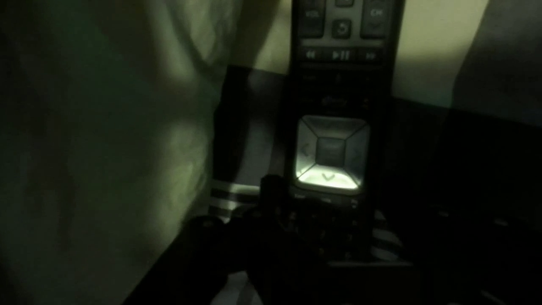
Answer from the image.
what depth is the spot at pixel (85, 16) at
9.1 centimeters.

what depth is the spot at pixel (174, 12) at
10.2 centimeters.

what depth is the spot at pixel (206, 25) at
11.2 centimeters.

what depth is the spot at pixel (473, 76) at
13.1 centimeters.

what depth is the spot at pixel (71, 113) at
9.7 centimeters.

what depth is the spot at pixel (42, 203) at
10.2 centimeters.

